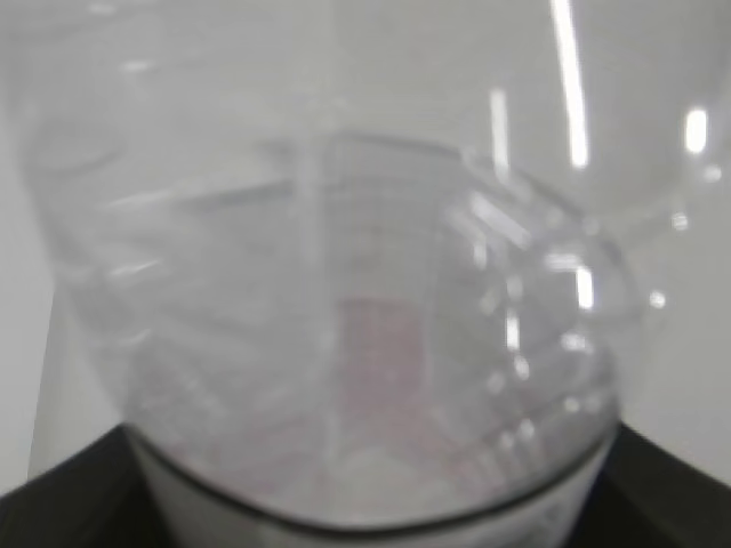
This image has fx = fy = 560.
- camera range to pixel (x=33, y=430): 230 mm
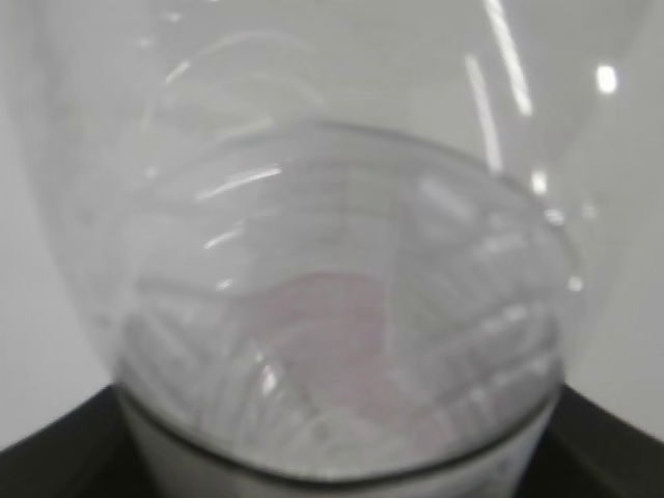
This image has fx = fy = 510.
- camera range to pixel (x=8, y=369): 253 mm
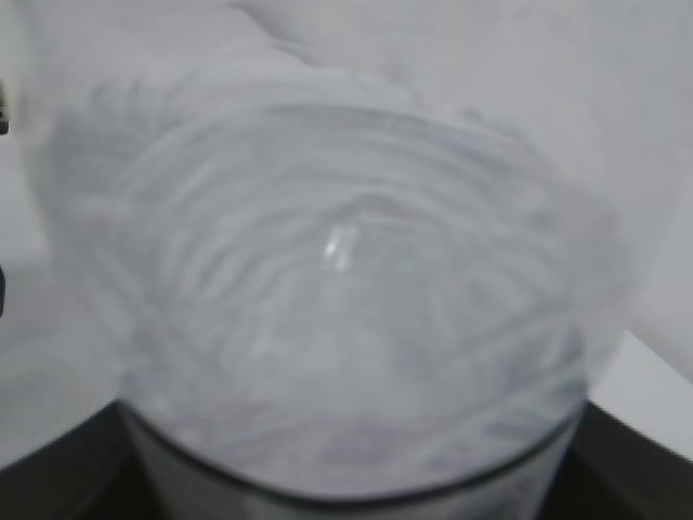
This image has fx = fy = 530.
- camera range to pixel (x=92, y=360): 283 mm
